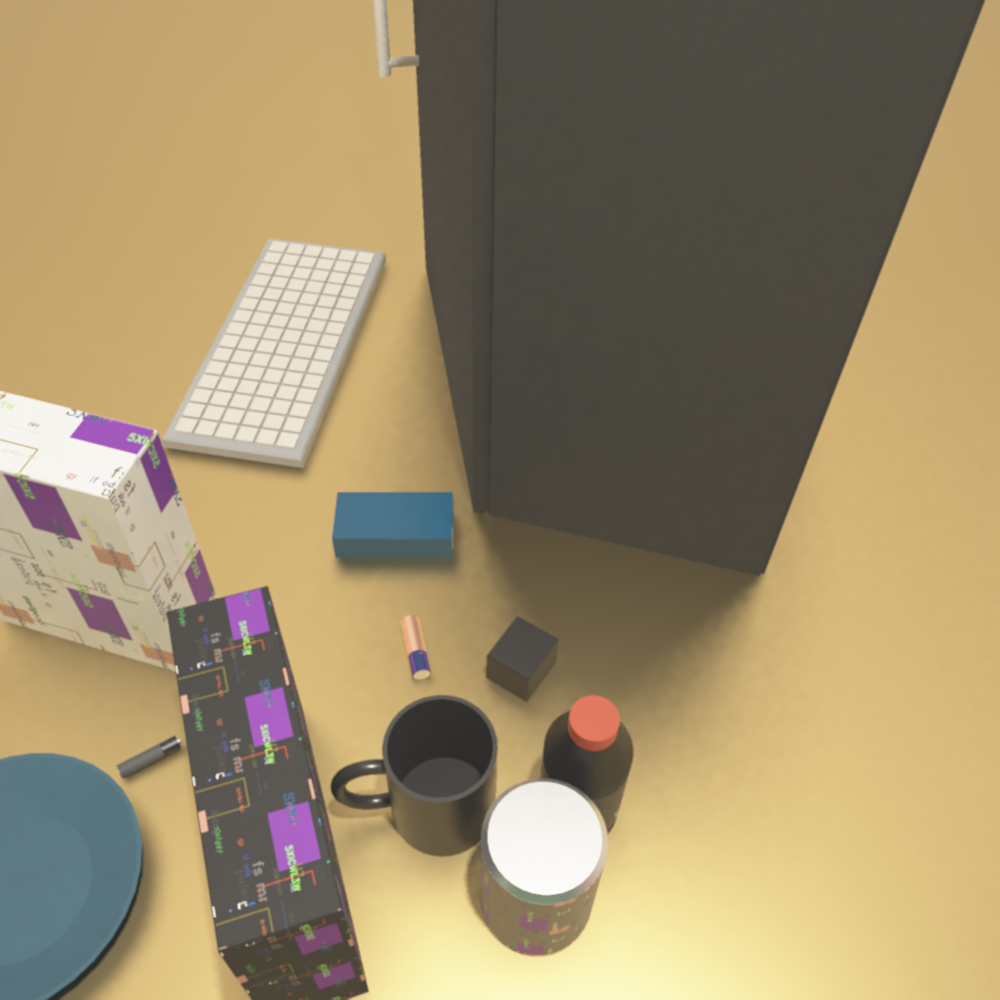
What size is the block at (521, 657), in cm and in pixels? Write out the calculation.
Physical span ≈ 5.1 cm
Endpoints: (504, 687), (539, 628)
Span in the image = √((539 − 504)² + (687 − 628)²) = 69 px
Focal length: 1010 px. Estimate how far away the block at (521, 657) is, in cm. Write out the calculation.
Depth = focal length × physical span ÷ span in the image = 1010 × 5.1 ÷ 69 = 74.7 cm
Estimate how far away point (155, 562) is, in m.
0.678
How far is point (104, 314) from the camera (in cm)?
102.7
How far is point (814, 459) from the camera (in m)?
0.919
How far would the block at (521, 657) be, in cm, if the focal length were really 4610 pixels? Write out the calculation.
Depth = focal length × physical span ÷ span in the image = 4610 × 5.1 ÷ 69 = 340.7 cm
